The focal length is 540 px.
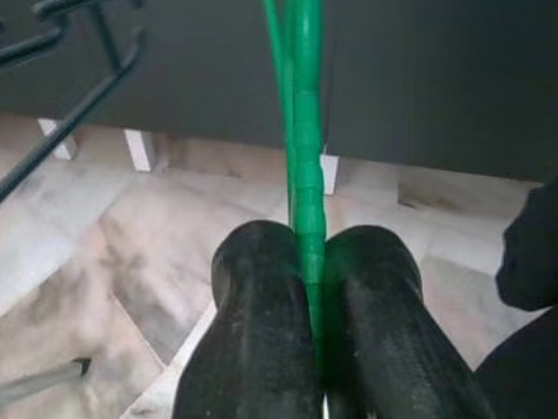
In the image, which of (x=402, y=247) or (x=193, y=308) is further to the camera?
(x=193, y=308)

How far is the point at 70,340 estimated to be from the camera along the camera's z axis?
3.143ft

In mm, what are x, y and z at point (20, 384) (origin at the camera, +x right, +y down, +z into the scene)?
(-364, 246, 743)

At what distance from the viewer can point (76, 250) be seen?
3.540 feet

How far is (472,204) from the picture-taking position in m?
1.13

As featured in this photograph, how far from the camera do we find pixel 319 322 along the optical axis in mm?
85

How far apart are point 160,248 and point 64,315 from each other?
21.8 cm

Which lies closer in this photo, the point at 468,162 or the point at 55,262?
the point at 468,162

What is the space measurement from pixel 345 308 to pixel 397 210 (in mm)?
1074

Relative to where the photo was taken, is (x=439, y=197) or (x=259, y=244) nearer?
(x=259, y=244)

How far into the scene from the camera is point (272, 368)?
6.0cm

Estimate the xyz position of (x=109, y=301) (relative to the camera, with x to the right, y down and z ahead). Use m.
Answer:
(-0.319, 0.173, 1.006)

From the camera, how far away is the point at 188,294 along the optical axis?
3.313 ft

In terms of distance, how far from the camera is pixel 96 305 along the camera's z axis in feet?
3.28

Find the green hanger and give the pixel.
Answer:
(298, 107)

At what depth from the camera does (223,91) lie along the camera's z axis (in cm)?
86.4

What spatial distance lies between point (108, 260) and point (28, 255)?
16.8 centimetres

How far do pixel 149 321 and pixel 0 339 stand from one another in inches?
10.62
